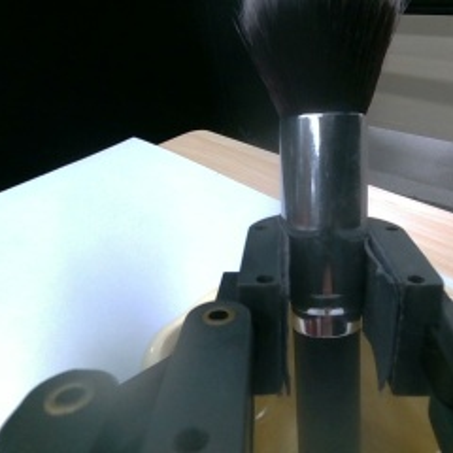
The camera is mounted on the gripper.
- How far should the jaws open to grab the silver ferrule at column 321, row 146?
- Around 0.7 inches, I'd say.
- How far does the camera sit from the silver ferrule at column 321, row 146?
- The camera is 3.5 inches from the silver ferrule at column 321, row 146.
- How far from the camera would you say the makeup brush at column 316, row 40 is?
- Its depth is about 3.2 inches.
